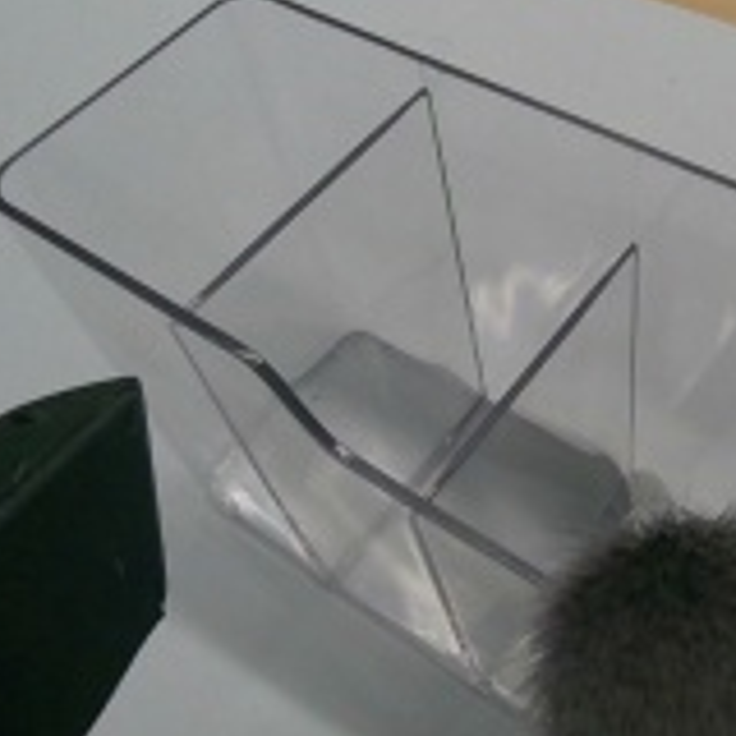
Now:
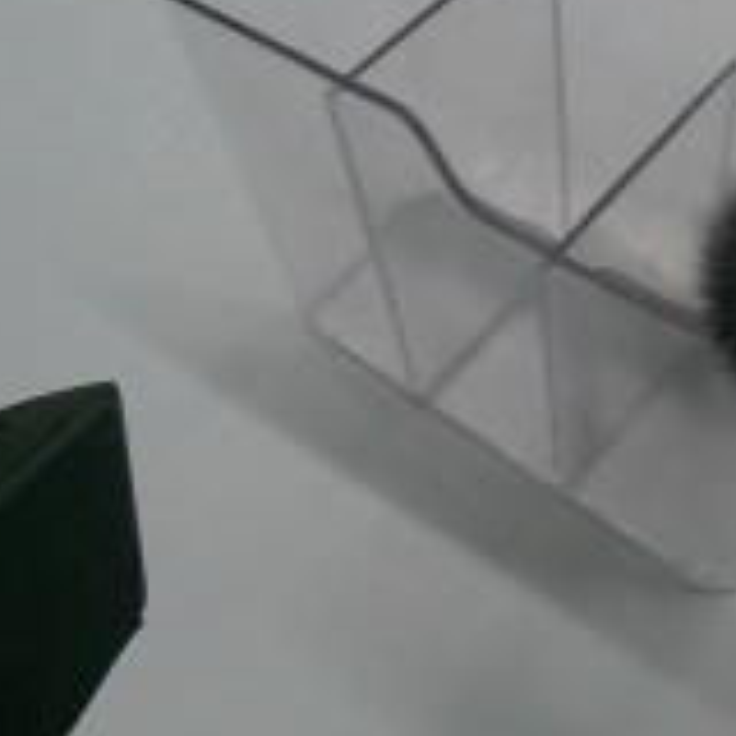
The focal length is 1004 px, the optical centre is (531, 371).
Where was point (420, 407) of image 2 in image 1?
[327, 587]
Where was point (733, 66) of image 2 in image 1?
[631, 250]
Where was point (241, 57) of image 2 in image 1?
[81, 275]
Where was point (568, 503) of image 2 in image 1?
[487, 696]
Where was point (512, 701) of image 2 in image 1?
out of view
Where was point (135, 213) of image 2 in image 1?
[28, 371]
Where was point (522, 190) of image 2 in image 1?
[433, 341]
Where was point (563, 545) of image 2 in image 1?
out of view
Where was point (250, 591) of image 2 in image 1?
out of view
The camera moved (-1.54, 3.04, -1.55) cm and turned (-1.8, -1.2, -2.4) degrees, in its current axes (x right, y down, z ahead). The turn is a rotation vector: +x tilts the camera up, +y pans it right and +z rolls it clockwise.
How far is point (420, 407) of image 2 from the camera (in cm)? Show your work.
In image 1: (327, 587)
Lens distortion: small
Corrected for the turn = (327, 587) rotated by (1.8, 1.2, 2.4) degrees = (342, 545)
Disparity in y = 545 − 407 = 138 px
Pixels from centre = 545 − 371 = 174 px
Depth = (focal length × move down − pixels from centre × move ahead) ÷ disparity = (1004 × 3.04 − 174 × (-1.55)) ÷ 138 = (3052.16 − (-269.7)) ÷ 138 = 3321.86 ÷ 138 = 24.1 cm
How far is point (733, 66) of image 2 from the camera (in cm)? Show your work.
In image 1: (631, 250)
Lens distortion: small
Corrected for the turn = (631, 250) rotated by (1.8, 1.2, 2.4) degrees = (658, 222)
Disparity in y = 222 − 66 = 156 px
Pixels from centre = 222 − 371 = -149 px
Depth = (focal length × move down − pixels from centre × move ahead) ÷ disparity = (1004 × 3.04 − (-149) × (-1.55)) ÷ 156 = (3052.16 − 230.95) ÷ 156 = 2821.21 ÷ 156 = 18.1 cm
